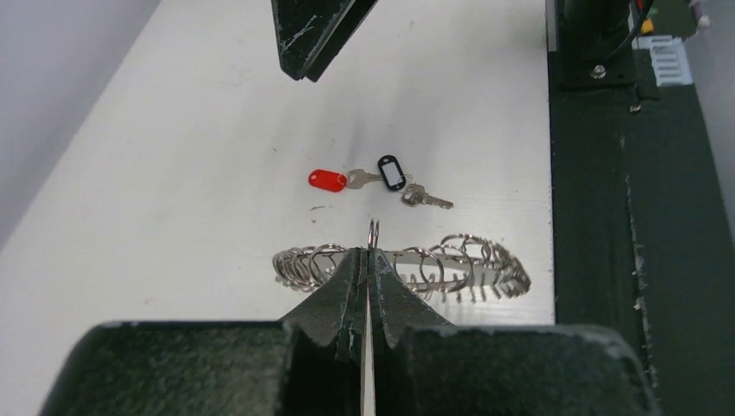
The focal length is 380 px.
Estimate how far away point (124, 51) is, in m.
0.628
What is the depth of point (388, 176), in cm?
38.1
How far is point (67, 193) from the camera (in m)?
0.497
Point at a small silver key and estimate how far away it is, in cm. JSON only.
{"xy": [358, 177], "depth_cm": 39.4}
